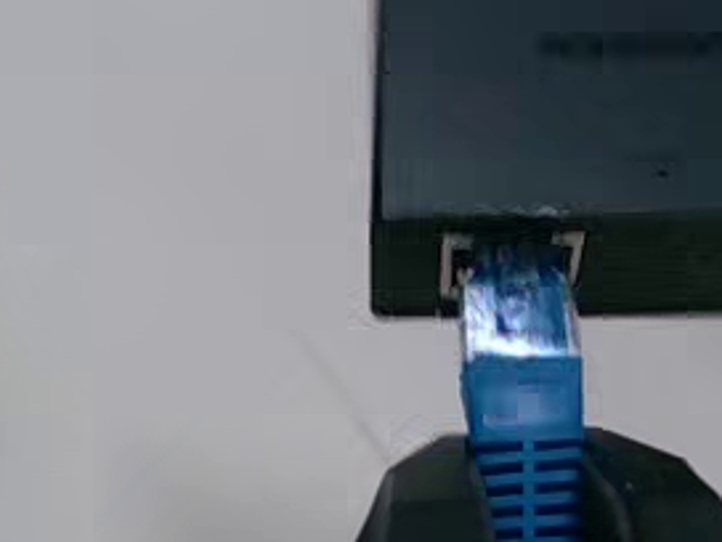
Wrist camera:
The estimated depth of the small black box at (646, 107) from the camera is 10 centimeters.
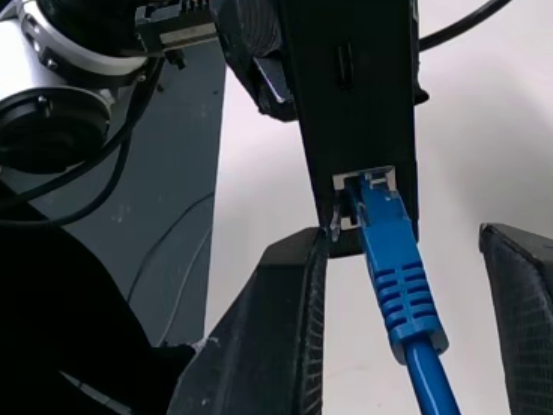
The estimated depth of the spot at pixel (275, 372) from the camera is 6 centimeters.
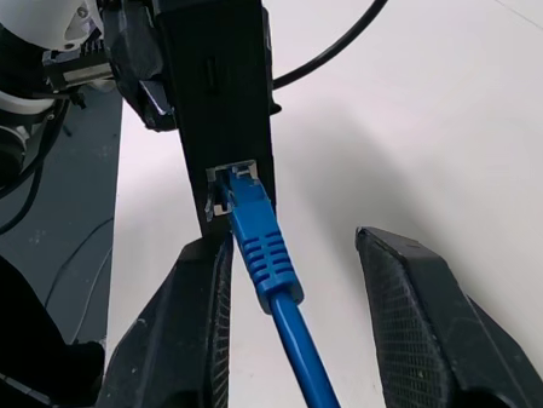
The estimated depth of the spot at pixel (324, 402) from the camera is 8 centimeters.
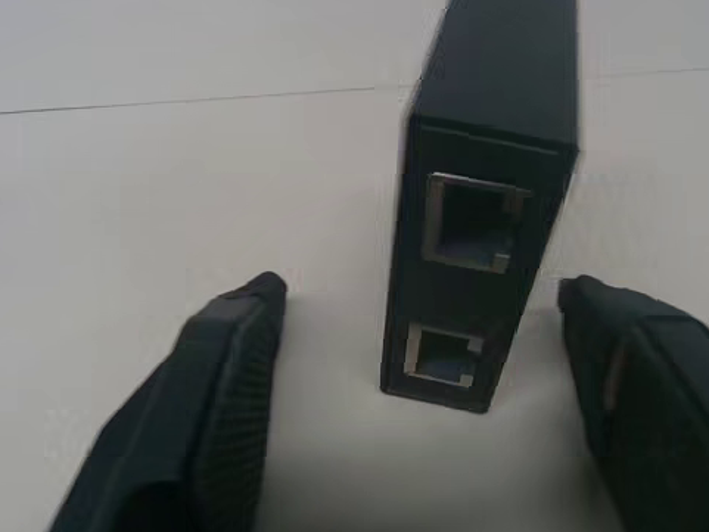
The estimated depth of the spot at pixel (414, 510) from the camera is 9 centimeters.
